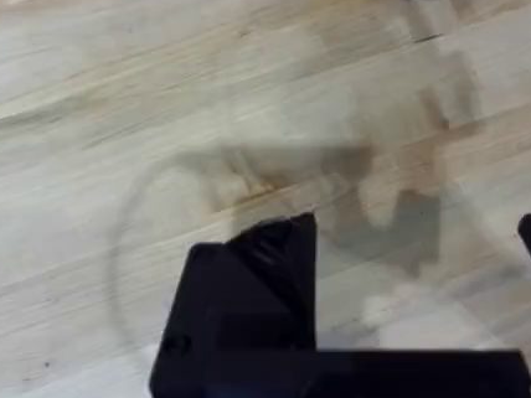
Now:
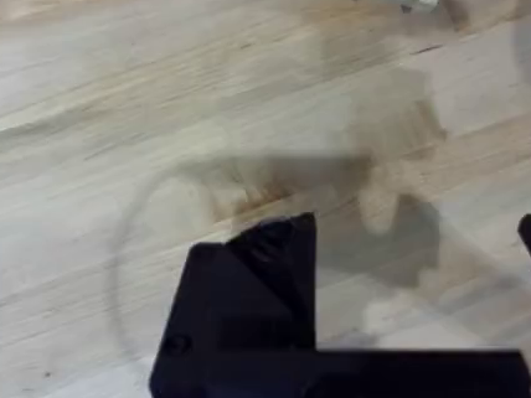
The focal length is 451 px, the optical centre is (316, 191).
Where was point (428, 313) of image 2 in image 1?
[429, 303]
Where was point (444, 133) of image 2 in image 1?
[446, 123]
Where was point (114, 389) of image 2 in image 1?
[114, 380]
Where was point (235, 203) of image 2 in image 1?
[234, 194]
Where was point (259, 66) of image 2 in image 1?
[259, 54]
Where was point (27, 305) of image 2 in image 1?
[26, 295]
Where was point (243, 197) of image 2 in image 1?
[243, 187]
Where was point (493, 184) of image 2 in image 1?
[494, 174]
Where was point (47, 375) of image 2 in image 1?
[46, 365]
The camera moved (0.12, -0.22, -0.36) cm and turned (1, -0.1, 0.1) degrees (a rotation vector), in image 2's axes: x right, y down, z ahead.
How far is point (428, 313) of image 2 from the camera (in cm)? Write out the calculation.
Same point in image 1: (429, 303)
Lens distortion: small
Without the rotation = (429, 303) rotated by (-1, 0.1, -0.1) degrees = (431, 311)
Shift in x = 431 - 428 = 3 px, too small to triangulate
Depth by eye ~ 43.7 cm
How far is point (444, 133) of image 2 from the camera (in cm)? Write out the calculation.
Same point in image 1: (446, 123)
Lens distortion: small
Without the rotation = (446, 123) rotated by (-1, 0.1, -0.1) degrees = (446, 131)
Shift in x = 446 - 444 = 2 px, too small to triangulate
Depth by eye ~ 44.5 cm
